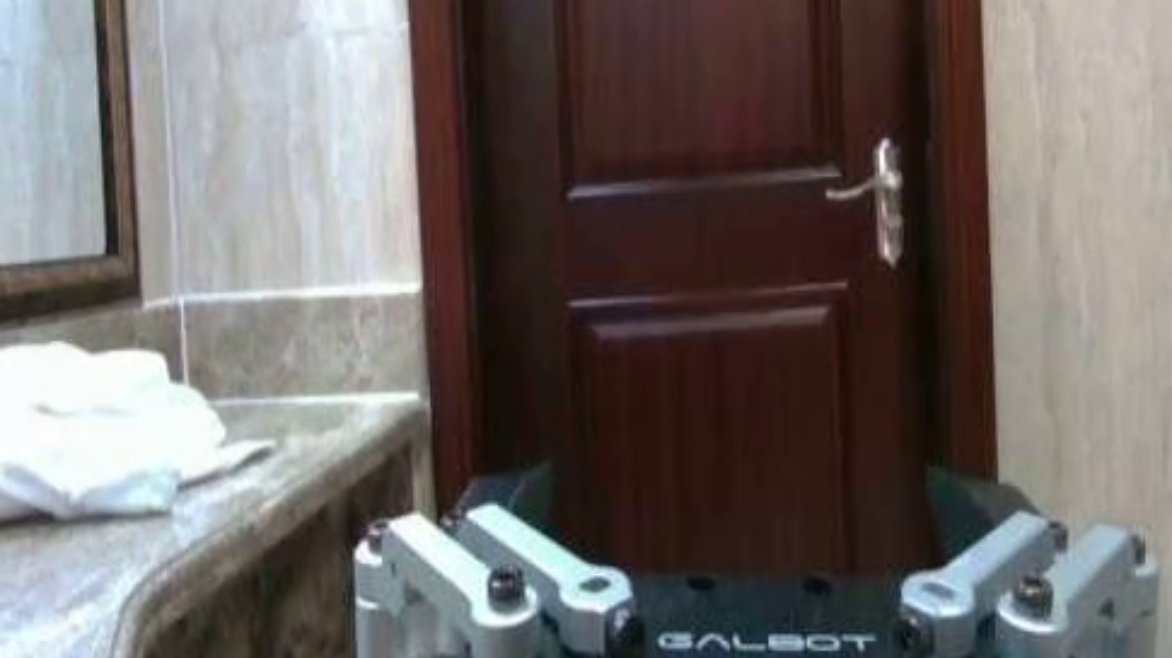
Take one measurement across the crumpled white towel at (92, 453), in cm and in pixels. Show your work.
Physical span ~ 15.0 cm
Opposite edges: (86, 351), (97, 516)
Span in pixels = sqrt((97 - 86)**2 + (516 - 351)**2) = 165 px
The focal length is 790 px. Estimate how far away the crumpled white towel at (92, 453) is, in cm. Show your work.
Distance from the camera = focal length * physical span / span in pixels = 790 * 15.0 / 165 = 71.8 cm
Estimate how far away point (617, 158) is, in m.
1.219
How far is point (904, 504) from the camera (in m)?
1.204
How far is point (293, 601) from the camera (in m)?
0.800
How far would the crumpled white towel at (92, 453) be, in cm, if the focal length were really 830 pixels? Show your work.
Distance from the camera = focal length * physical span / span in pixels = 830 * 15.0 / 165 = 75.5 cm
